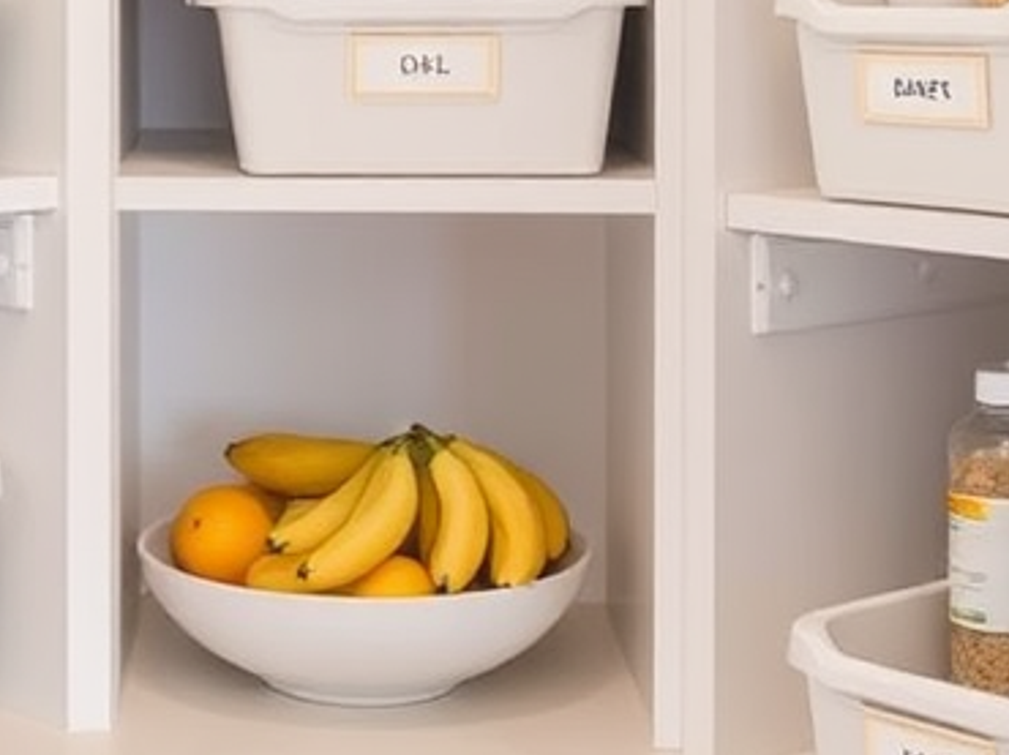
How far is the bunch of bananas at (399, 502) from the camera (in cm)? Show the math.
Edges: (247, 568), (572, 542)
Real span ≈ 25.1 cm
Span in the image = √((572 - 247)² + (568 - 542)²) = 326 px
Focal length ≈ 2580 px
Depth = focal length · real span / span in the image = 2580 · 25.1 / 326 = 198.6 cm
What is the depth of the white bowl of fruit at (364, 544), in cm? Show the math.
Edges: (144, 580), (588, 557)
Real span ≈ 34.0 cm
Span in the image = √((588 - 144)² + (580 - 557)²) = 445 px
Depth = focal length · real span / span in the image = 2580 · 34.0 / 445 = 197.1 cm
